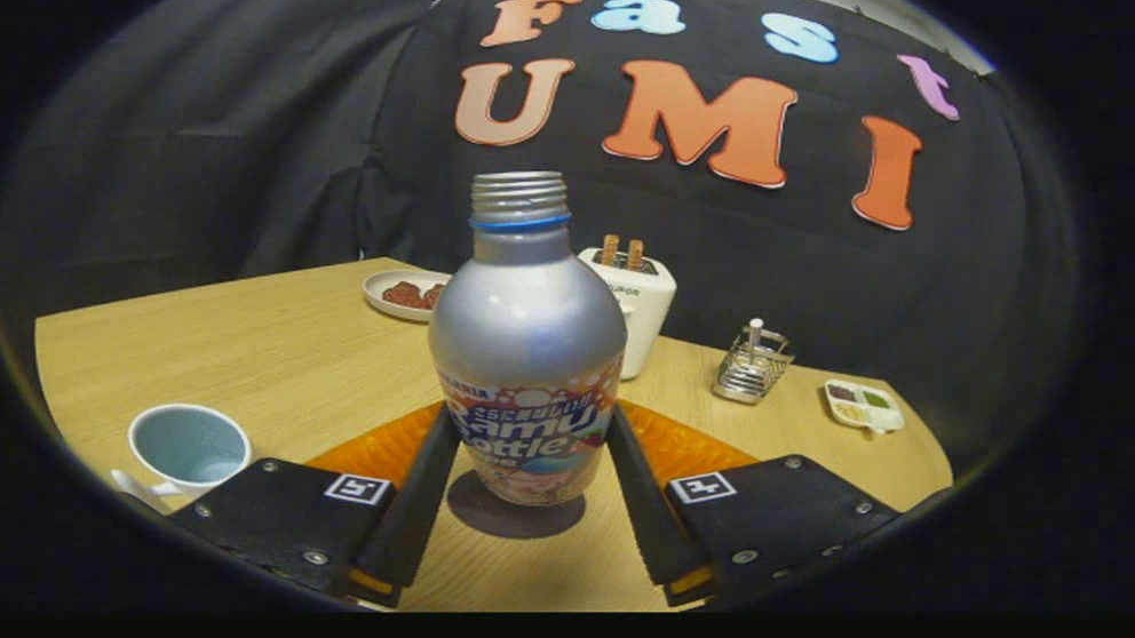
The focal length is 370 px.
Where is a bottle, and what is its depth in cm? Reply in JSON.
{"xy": [526, 353], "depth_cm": 9.7}
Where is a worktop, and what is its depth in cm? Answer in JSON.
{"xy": [272, 344], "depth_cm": 34.8}
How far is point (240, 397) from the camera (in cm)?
24.2
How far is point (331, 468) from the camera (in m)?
0.088
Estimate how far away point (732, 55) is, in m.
0.554
